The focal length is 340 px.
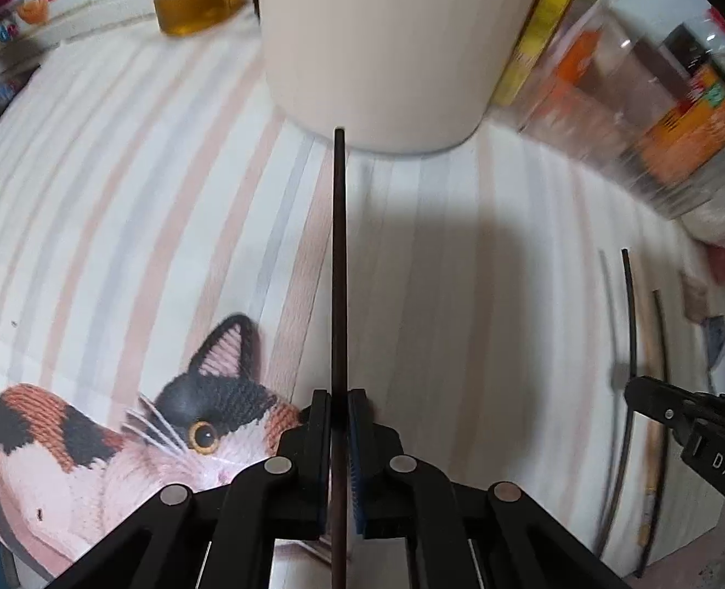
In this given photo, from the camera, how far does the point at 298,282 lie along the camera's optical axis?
0.555 feet

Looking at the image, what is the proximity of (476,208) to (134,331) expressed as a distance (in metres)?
0.210

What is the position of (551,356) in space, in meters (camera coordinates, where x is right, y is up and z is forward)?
(0.112, -0.035, 0.175)

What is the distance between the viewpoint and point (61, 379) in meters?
0.137

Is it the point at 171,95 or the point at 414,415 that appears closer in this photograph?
the point at 414,415

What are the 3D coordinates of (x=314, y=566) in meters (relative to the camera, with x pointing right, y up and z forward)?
(-0.022, -0.137, 0.129)

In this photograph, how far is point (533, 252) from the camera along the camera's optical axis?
0.192 metres

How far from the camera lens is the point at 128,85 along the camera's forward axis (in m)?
0.201

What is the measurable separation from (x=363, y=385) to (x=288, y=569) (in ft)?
0.352

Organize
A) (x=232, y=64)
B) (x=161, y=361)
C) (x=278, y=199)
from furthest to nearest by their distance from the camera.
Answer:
(x=232, y=64), (x=278, y=199), (x=161, y=361)

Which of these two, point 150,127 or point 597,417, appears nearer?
point 597,417

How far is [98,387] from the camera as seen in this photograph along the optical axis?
140 millimetres

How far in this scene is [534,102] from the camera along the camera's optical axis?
196mm

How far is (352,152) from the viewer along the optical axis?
19.5 cm

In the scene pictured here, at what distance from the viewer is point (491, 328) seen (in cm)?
17.4

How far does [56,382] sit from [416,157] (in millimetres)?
266

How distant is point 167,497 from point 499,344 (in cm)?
16.7
